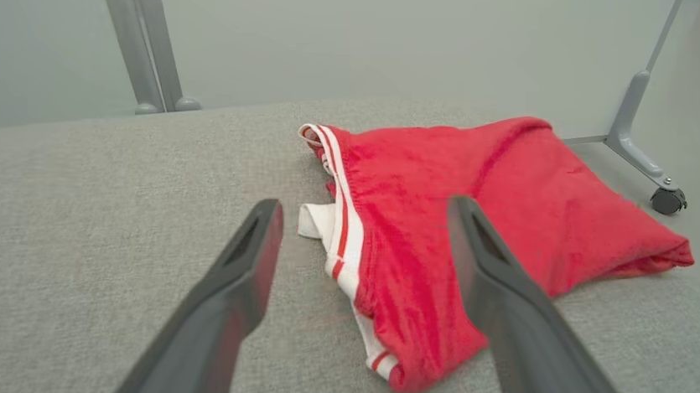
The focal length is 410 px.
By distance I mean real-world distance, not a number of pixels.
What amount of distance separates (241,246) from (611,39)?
0.964 meters

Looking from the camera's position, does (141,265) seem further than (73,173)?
No

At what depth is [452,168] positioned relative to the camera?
0.864 feet

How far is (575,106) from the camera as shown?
0.889 meters

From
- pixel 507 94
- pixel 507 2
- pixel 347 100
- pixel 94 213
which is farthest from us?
pixel 507 94

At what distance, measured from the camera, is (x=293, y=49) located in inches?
26.91

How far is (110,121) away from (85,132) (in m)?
0.029

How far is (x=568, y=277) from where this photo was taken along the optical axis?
0.712 feet

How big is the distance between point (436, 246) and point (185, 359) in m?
0.161

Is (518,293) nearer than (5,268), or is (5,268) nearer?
(518,293)

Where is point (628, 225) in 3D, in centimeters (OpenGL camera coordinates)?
(16.3, -1.7, -24.1)

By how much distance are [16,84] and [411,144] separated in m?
0.651

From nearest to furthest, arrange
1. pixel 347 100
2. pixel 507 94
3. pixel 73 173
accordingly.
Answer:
1. pixel 73 173
2. pixel 347 100
3. pixel 507 94

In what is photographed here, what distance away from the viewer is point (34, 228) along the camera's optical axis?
0.244m

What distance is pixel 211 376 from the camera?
0.219 ft

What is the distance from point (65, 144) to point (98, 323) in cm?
20.0

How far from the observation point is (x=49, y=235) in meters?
0.240

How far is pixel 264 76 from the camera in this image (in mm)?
699

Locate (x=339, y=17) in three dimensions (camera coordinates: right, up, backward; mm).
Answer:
(-17, 297, -668)

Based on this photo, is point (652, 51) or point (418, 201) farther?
point (652, 51)

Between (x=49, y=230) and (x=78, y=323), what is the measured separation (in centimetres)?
7.9

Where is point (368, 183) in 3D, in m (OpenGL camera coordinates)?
(0.011, 0.008, -0.256)

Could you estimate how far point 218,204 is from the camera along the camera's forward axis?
0.882 ft
